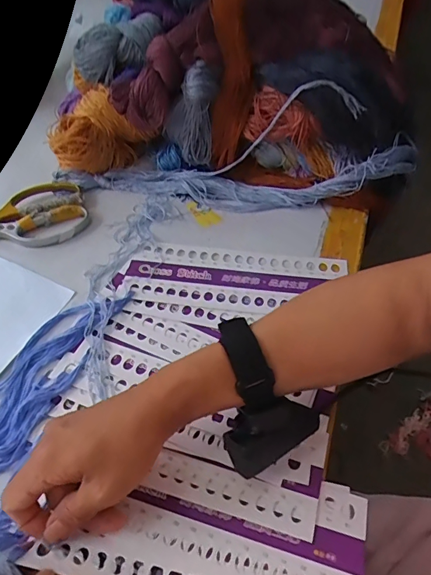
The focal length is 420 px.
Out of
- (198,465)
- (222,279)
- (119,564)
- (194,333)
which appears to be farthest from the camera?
(222,279)

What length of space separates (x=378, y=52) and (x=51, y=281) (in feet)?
1.731

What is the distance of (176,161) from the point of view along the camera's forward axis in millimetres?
573

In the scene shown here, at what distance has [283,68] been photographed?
19.60 inches

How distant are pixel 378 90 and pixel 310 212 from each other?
7.17 inches

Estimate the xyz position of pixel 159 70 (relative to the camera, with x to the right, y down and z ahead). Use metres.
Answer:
(-0.065, -0.250, 0.481)

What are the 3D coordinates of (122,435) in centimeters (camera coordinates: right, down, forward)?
(-6.0, 9.6, 27.2)

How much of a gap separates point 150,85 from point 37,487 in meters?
0.425

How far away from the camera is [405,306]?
293 millimetres

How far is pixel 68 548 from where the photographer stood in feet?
0.967

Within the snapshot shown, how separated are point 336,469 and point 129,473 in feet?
2.577

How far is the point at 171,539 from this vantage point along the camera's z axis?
0.303 meters

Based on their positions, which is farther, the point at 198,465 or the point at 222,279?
the point at 222,279

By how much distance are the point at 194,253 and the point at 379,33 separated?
924mm

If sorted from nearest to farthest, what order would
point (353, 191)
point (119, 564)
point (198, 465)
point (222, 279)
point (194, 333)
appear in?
point (119, 564), point (198, 465), point (194, 333), point (222, 279), point (353, 191)

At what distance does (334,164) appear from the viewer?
52.7cm

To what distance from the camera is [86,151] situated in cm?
54.3

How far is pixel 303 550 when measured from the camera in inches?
11.69

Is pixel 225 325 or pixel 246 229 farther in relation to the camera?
pixel 246 229

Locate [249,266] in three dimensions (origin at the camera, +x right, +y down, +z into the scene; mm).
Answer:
(38, -24, 472)

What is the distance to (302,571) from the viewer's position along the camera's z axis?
28.7 cm

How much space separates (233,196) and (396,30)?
0.715 meters
